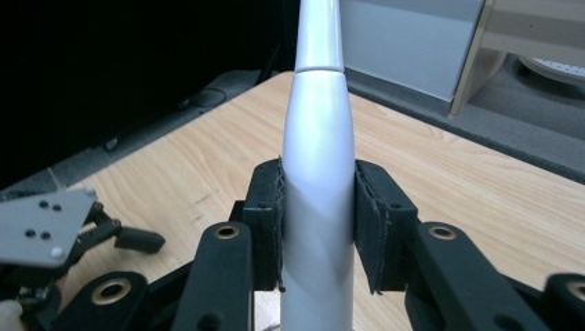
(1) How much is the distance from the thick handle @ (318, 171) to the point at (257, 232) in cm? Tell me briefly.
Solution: I get 2.6 cm.
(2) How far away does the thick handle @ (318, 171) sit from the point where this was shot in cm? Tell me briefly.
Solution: Close to 9.0 cm.
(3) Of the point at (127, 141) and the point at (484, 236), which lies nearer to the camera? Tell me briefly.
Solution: I'd say the point at (484, 236).
